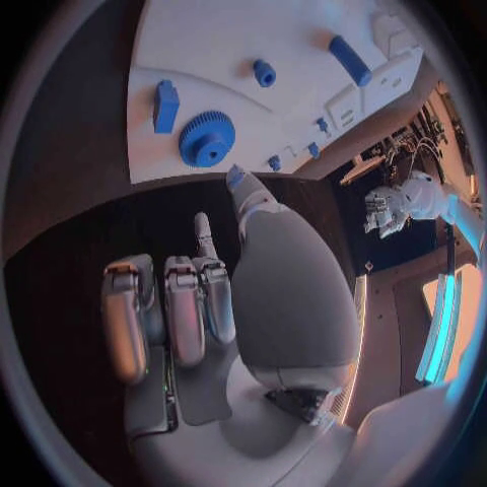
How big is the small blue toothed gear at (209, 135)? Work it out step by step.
Physical span ≈ 5.9 cm
Opposite edges: (184, 161), (228, 117)
Span in the image = √((228 - 184)² + (161 - 117)²) = 62 px
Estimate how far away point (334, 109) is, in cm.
13.6
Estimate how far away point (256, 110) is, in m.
0.120
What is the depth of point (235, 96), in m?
0.097
